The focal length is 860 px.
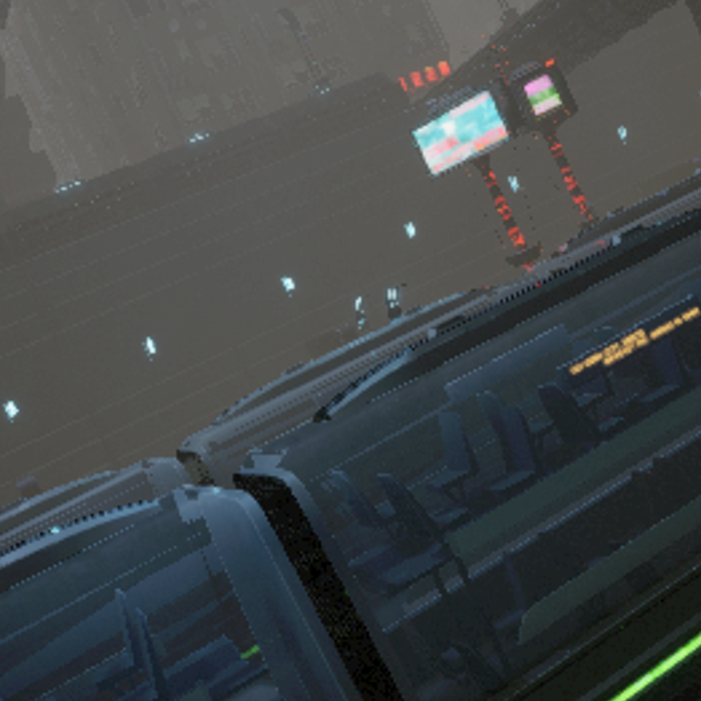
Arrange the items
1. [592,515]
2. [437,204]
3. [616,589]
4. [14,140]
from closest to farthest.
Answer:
[616,589] → [592,515] → [437,204] → [14,140]

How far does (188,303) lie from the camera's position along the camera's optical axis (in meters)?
32.2

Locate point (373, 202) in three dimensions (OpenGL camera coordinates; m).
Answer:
(0.70, 6.11, -35.70)

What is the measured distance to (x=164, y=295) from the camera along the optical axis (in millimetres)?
31661

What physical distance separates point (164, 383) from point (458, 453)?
893 inches

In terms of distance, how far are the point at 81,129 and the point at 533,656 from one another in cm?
4963

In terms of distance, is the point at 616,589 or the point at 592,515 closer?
the point at 616,589

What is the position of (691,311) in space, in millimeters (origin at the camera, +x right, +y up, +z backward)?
(3508, 404, -9513)

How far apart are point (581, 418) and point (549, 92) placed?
53.6 ft

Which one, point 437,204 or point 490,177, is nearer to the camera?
point 490,177

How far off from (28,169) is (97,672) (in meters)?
36.8

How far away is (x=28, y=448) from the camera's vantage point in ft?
95.2

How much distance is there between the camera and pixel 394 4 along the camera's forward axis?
5090 cm

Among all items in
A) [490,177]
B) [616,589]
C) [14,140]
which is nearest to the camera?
[616,589]

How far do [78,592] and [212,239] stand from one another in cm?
2140

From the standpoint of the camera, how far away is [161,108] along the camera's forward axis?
4320 cm

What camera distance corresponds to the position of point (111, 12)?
43.6 meters

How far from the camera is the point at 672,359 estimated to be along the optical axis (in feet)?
32.2

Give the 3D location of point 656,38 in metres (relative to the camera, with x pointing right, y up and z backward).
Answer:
(14.20, 14.81, -42.85)

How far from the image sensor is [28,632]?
12.5m

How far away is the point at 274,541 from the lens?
749 centimetres

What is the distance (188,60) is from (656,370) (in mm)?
38877

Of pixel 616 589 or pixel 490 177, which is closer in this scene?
pixel 616 589
